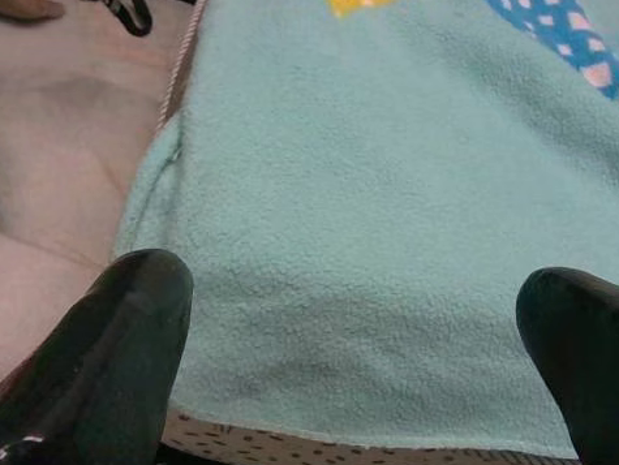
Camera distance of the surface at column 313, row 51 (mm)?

272 mm

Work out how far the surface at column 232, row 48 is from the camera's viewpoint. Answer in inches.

10 in

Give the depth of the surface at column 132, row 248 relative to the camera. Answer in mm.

208 mm

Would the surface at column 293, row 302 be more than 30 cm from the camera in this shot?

No

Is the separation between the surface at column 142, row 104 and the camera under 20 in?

No

